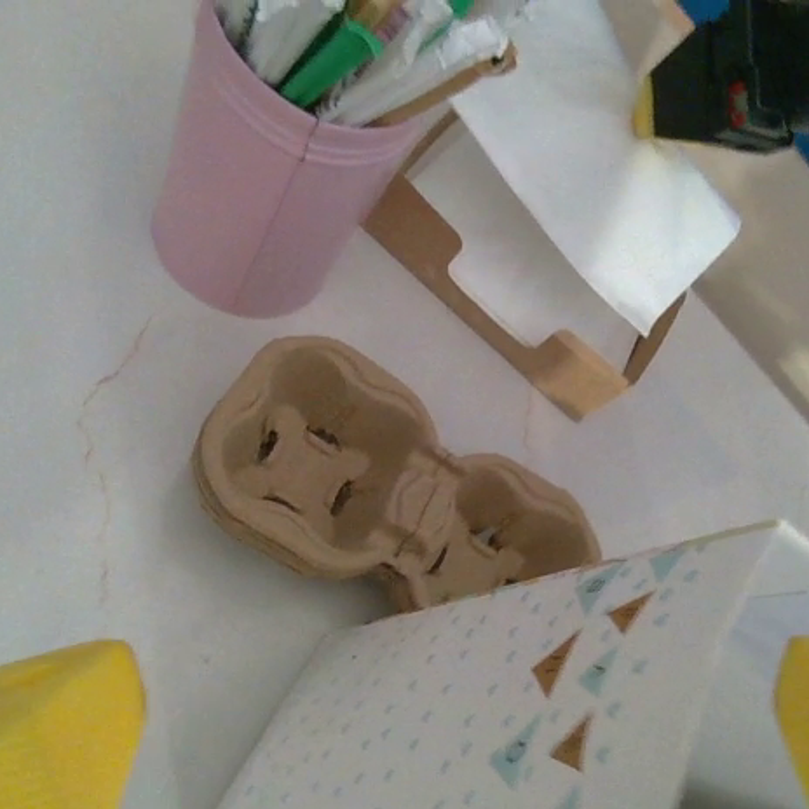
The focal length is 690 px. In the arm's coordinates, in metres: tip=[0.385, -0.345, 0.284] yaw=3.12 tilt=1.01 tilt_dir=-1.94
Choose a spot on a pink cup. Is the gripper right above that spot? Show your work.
Pink cup: at (264, 210)
Going straight down, the gripper lands at: (174, 739)
Gap right in the image ≈ -0.013 m, ignoring height (the point only appears right of the landing spot because of the viewpoint)
Gap up in the image ≈ 0.218 m
Image right, in the arm's axes = (cos(yaw), sin(yaw)) = (cos(3.12), sin(3.12)) = (-1.000, 0.022)
Image up, in the arm's axes = (-sin(yaw), cos(yaw)) = (-0.022, -1.000)
Move = gap right * image right + gap up * image up = -0.013 * (-1.000, 0.022) + 0.218 * (-0.022, -1.000) = (0.008, -0.218) m
New position = tip + move = (0.385, -0.345) + (0.008, -0.218) = (0.393, -0.563) m
Length of the move = sqrt(0.008^2 + (-0.218)^2) = 0.218 m
Lined up (within 0.02 m)? 0.218 >= 0.02, so no
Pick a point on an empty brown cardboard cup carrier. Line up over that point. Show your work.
Empty brown cardboard cup carrier: at (360, 471)
Going straight down, the gripper lands at: (174, 739)
Gap right in the image ≈ 0.069 m
Gap up in the image ≈ 0.132 m
Image right, in the arm's axes = (cos(yaw), sin(yaw)) = (cos(3.12), sin(3.12)) = (-1.000, 0.022)
Image up, in the arm's axes = (-sin(yaw), cos(yaw)) = (-0.022, -1.000)
Move = gap right * image right + gap up * image up = 0.069 * (-1.000, 0.022) + 0.132 * (-0.022, -1.000) = (-0.072, -0.130) m
New position = tip + move = (0.385, -0.345) + (-0.072, -0.130) = (0.313, -0.475) m
Length of the move = sqrt((-0.072)^2 + (-0.130)^2) = 0.149 m
Lined up before the move (within 0.02 m)? 0.149 >= 0.02, so no
